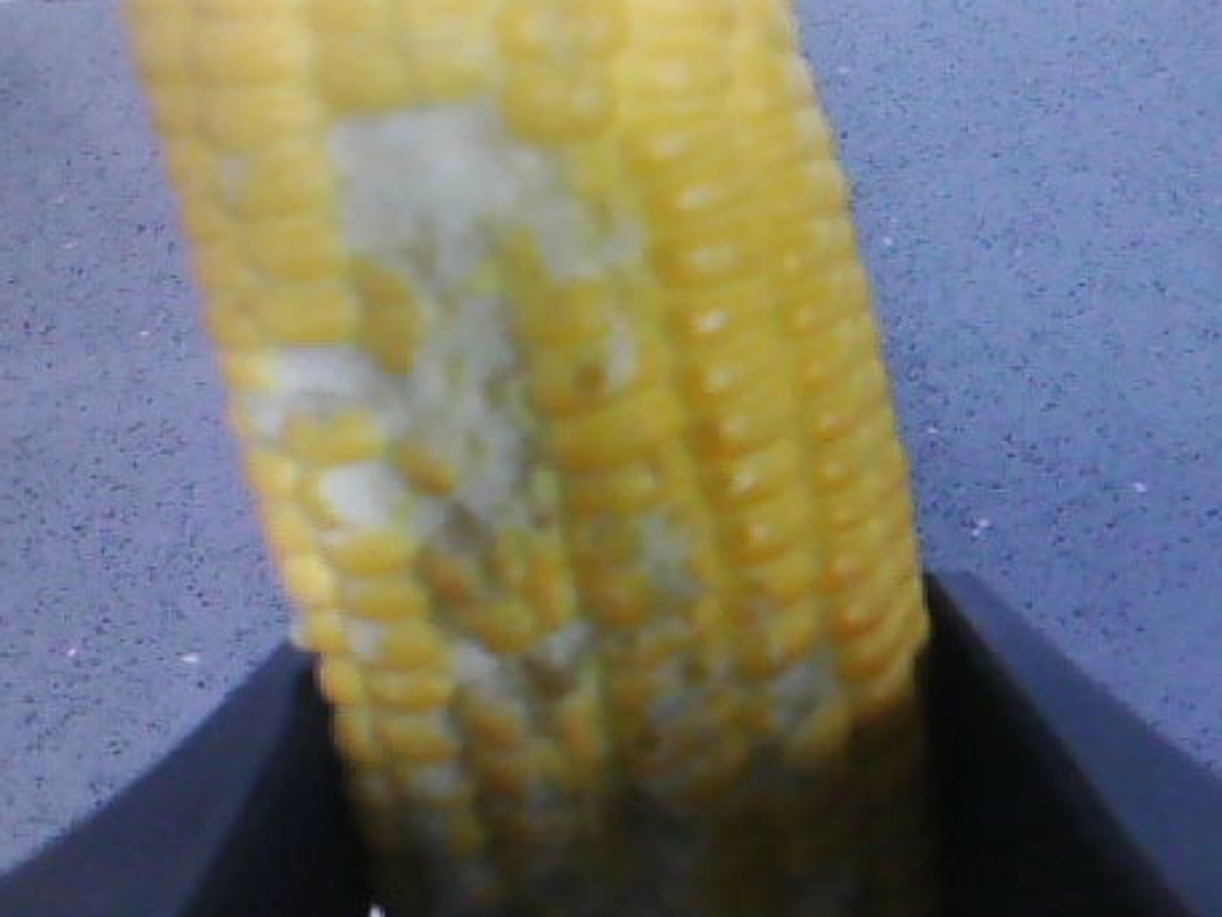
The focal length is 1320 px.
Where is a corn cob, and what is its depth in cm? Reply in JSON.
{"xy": [501, 167], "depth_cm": 8.9}
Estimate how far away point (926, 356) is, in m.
0.474
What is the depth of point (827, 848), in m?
0.105
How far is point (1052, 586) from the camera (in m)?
0.428
